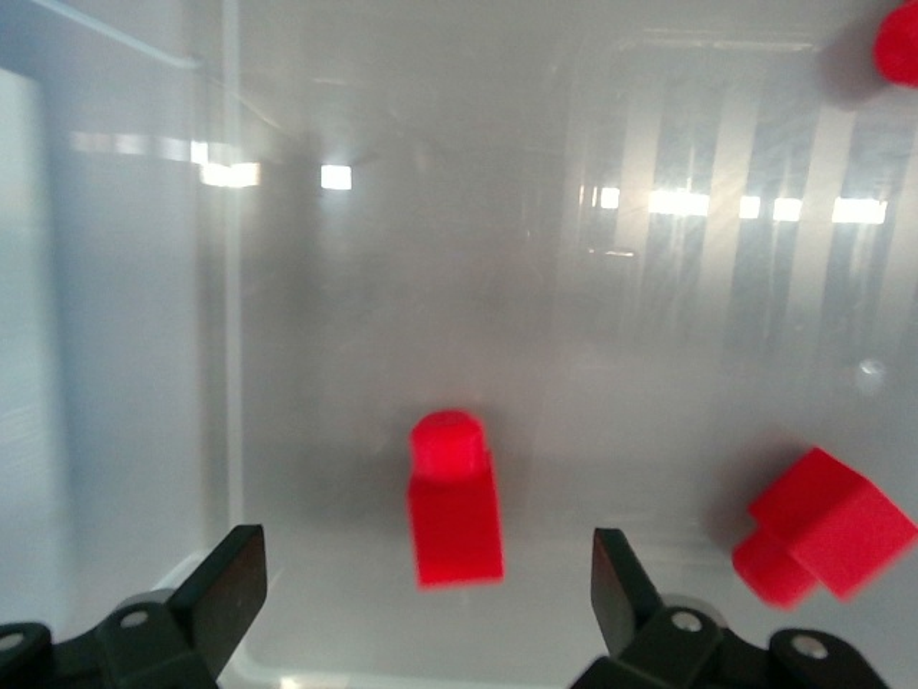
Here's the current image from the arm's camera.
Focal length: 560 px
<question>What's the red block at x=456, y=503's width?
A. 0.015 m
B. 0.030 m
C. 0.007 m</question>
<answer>B</answer>
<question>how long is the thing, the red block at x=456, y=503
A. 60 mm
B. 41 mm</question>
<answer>A</answer>
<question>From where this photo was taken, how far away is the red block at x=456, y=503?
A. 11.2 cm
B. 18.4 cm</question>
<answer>B</answer>
